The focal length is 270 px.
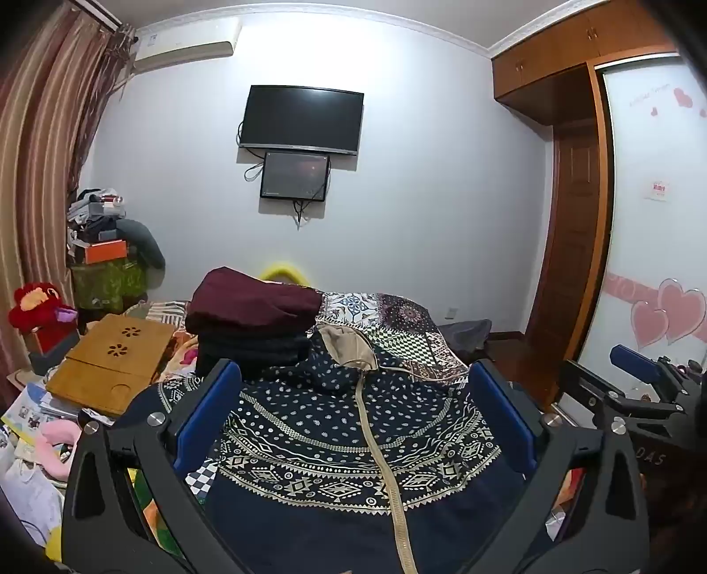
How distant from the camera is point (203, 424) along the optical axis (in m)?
0.074

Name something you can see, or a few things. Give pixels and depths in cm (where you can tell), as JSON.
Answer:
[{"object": "navy zip jacket", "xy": [336, 433], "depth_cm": 39.6}, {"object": "wooden lap table", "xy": [111, 358]}]

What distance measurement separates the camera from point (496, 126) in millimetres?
1561

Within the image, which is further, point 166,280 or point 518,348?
point 518,348

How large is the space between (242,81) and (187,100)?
38.7cm

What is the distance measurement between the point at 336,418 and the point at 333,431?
34 millimetres

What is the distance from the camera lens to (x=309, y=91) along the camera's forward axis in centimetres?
128.9

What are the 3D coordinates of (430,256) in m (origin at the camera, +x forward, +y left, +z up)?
(1.769, -0.527, 0.194)

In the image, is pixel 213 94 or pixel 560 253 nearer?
pixel 213 94

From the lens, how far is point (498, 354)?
5.890 feet

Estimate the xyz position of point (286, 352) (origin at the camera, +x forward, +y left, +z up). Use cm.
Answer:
(53.4, 13.7, -13.7)

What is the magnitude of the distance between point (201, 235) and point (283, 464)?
5.132ft

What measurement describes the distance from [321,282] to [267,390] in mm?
1245

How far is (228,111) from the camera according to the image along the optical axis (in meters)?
1.286

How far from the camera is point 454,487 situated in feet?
0.791

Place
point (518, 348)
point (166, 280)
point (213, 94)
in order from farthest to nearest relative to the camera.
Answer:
point (518, 348) > point (166, 280) > point (213, 94)

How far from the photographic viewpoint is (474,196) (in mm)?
1692

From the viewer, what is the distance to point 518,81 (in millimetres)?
1175
